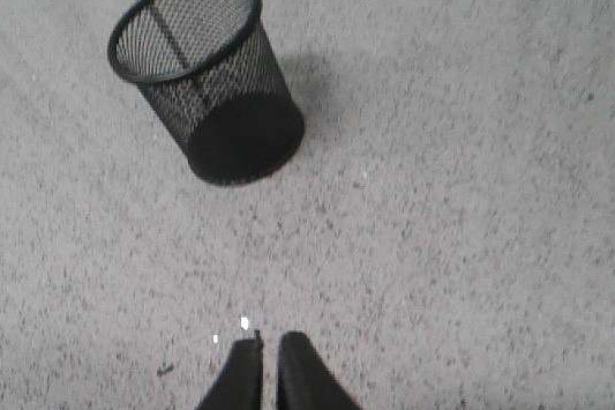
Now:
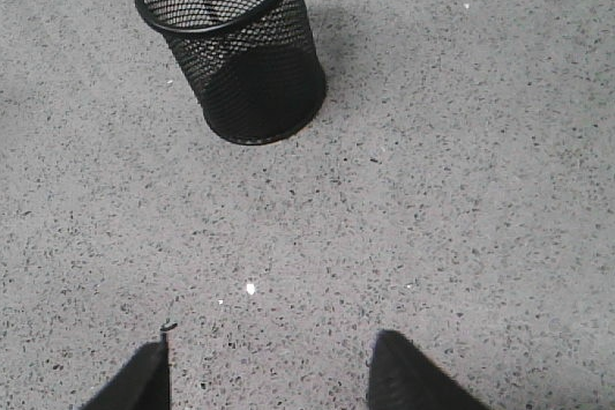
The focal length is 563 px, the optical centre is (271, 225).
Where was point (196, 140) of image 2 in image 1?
[183, 188]
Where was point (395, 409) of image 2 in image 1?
on the gripper
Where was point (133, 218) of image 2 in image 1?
[125, 269]
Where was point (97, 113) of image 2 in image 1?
[87, 175]
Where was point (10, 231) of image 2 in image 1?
[6, 295]
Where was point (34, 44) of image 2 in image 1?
[25, 121]
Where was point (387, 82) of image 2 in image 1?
[362, 113]
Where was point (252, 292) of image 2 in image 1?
[246, 326]
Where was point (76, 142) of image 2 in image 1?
[68, 204]
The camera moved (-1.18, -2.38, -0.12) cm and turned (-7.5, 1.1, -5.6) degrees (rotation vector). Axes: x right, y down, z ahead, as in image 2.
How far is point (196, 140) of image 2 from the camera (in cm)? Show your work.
Match in image 1: (183, 188)
Lens distortion: small
Corrected for the turn = (183, 188) rotated by (7.5, -1.1, 5.6) degrees = (178, 104)
Parallax in y = 104 − 140 = -36 px
Pixels from centre = 104 − 225 = -121 px
Depth = (focal length × move down − pixels from centre × move ahead) / parallax = (563 × (-2.38) − (-121) × (-0.12)) / (-36) = (-1339.94 − 14.52) / (-36) = -1354.46 / (-36) = 37.6 cm
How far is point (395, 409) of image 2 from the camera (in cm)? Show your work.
Match in image 1: it moves with the camera, so can't triangulate
Estimated depth ≈ 9.7 cm
